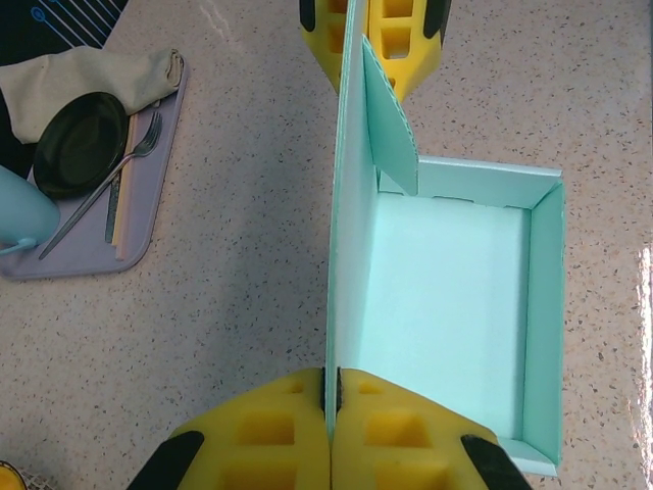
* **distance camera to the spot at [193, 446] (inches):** 2.3
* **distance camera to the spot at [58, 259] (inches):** 18.0
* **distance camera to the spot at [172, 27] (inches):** 22.8
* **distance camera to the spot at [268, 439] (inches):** 2.8
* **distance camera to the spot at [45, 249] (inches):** 18.4
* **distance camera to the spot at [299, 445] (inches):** 2.4
